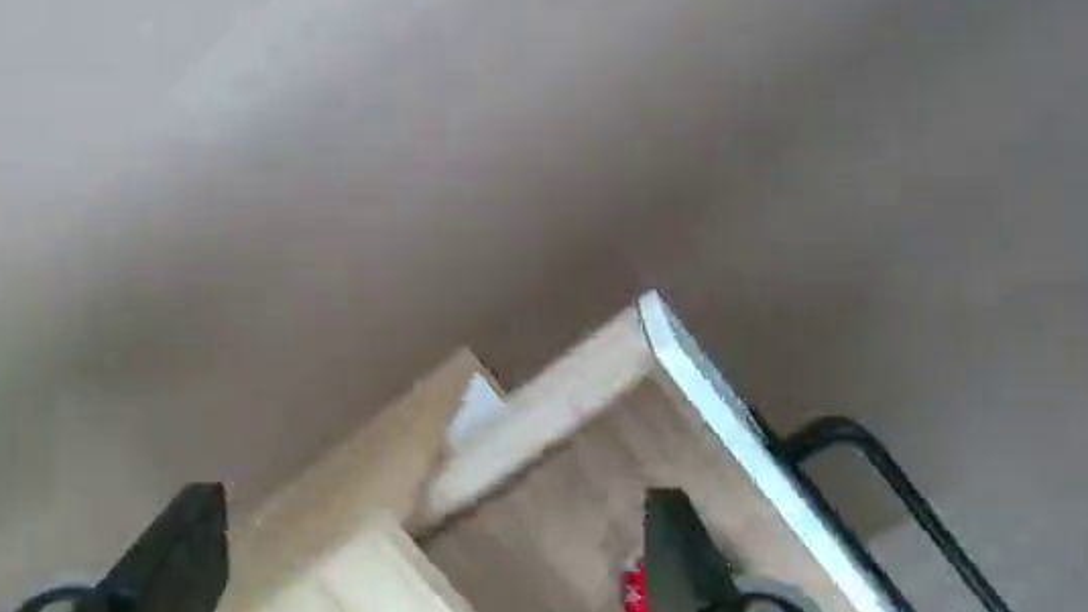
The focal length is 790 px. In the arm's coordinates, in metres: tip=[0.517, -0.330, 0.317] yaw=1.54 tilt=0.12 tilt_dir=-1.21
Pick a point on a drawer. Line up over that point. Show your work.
Drawer: at (704, 403)
Where the gripper would land: (536, 243)
Offset right in the picture ≈ 0.071 m
Offset up in the picture ≈ -0.026 m
Picture right, in the arm's axes = (cos(yaw), sin(yaw)) = (cos(1.54), sin(1.54)) = (0.031, 1.000)
Picture up, in the arm's axes = (-sin(yaw), cos(yaw)) = (-1.000, 0.031)
Move = offset right · picture right + offset up · picture up = 0.071 · (0.031, 1.000) + (-0.026) · (-1.000, 0.031) = (0.028, 0.070) m
Goal = tip + move = (0.517, -0.330) + (0.028, 0.070) = (0.545, -0.260) m
Distance to move = √(0.028² + 0.070²) = 0.075 m
Lined up before the move (within 0.02 m)? 0.075 ≥ 0.02, so no
